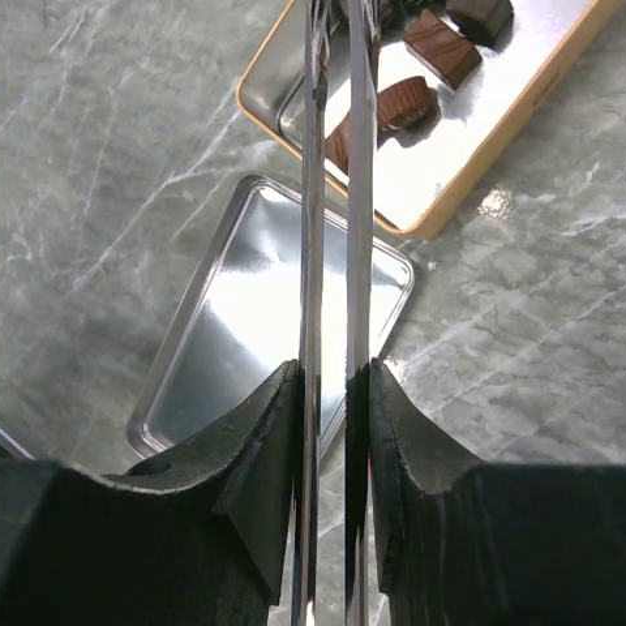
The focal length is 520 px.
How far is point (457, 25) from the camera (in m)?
0.25
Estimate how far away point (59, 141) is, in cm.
34.8
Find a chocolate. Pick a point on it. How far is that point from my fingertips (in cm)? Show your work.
Where the fingertips would meet: at (333, 373), depth ≈ 14.9 cm
Chocolate: at (450, 55), depth ≈ 24.5 cm
Forward = object depth − fingertip depth = 24.5 − 14.9 = 9.6 cm
Right of the fingertips ≈ 5.3 cm
Down from the fingertips ≈ -14.1 cm
Straight-line distance = √(forward² + right² + down²) = √(9.6² + 5.3² + (-14.1)²) = 17.9 cm
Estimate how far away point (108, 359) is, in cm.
34.6
